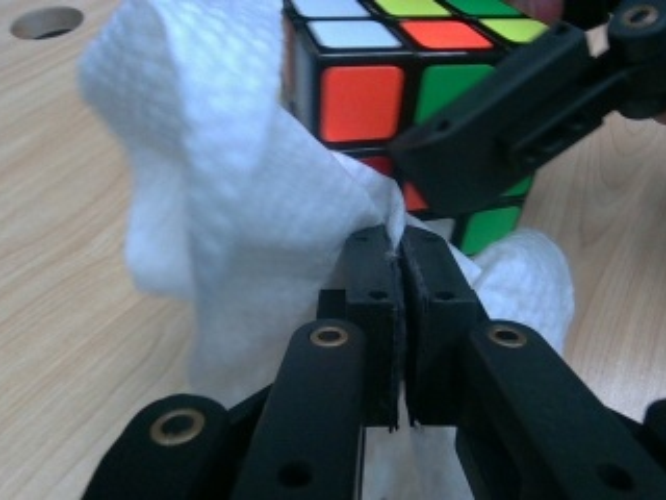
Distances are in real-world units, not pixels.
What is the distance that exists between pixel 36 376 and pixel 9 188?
0.111 m

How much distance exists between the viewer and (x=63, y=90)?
0.920ft

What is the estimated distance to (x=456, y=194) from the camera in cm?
9.0

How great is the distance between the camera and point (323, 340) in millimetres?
72

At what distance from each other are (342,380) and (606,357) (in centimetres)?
15.2

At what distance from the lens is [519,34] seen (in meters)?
0.088

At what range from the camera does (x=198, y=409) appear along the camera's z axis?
0.061m

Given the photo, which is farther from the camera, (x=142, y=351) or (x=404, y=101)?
(x=142, y=351)

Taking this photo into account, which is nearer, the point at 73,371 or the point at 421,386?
the point at 421,386

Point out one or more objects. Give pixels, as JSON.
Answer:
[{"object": "white wet wipe", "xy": [223, 209]}]

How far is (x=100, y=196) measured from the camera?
0.226m

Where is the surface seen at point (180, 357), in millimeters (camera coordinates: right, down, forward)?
(-58, 41, 174)

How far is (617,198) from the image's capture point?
0.219 m

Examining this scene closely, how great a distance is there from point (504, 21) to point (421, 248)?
5.1 cm

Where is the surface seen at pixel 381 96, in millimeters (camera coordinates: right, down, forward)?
(9, -29, 85)

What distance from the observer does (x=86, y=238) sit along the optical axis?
8.25 inches

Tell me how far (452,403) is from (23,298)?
0.615ft

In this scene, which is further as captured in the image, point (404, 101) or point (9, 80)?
point (9, 80)
